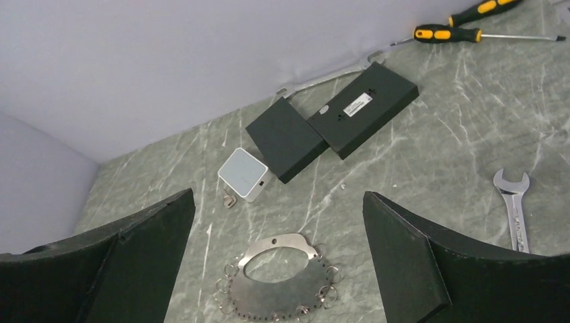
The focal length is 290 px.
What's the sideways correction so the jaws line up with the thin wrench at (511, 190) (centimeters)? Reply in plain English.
The sideways correction needed to align the end effector with the thin wrench at (511, 190) is 26.2 cm right.
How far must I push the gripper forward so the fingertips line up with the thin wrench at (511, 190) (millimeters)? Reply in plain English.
The along-axis distance from the fingertips to the thin wrench at (511, 190) works out to 108 mm.
